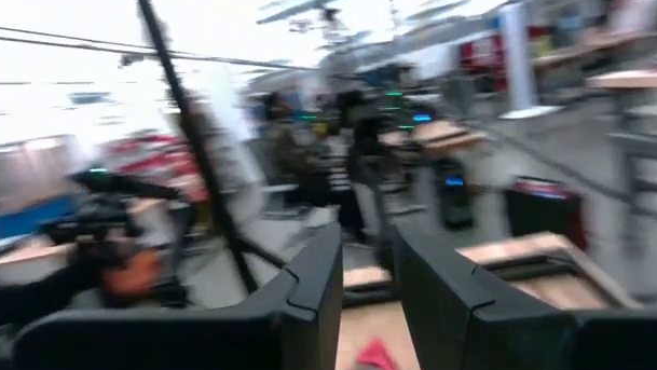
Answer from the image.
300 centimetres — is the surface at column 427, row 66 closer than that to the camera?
nope
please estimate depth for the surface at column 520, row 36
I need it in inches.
~172.3 inches
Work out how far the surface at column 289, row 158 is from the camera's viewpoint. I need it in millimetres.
~2767 millimetres
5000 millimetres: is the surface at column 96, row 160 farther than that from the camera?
nope
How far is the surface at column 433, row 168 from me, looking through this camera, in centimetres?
~271.7 centimetres
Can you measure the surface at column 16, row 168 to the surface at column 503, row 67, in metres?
~5.790 metres
